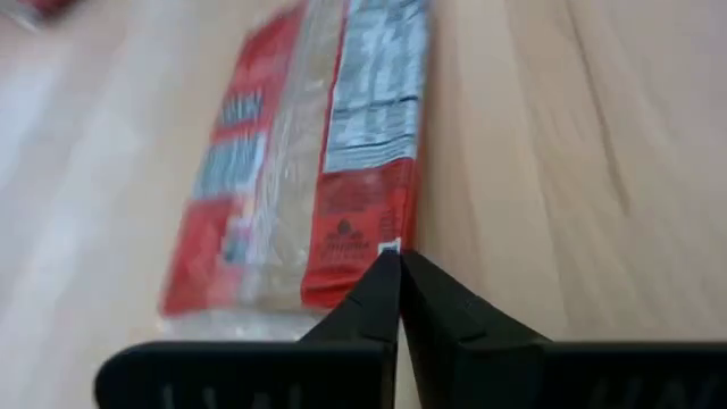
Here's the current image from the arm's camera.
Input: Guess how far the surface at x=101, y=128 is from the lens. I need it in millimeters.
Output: about 214 mm
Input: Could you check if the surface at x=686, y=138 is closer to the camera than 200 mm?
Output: yes
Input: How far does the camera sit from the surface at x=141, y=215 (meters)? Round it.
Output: about 0.18 m
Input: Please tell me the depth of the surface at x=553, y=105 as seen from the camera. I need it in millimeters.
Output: about 150 mm
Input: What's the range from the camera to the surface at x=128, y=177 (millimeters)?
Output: about 192 mm
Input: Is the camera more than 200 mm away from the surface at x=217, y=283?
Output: no
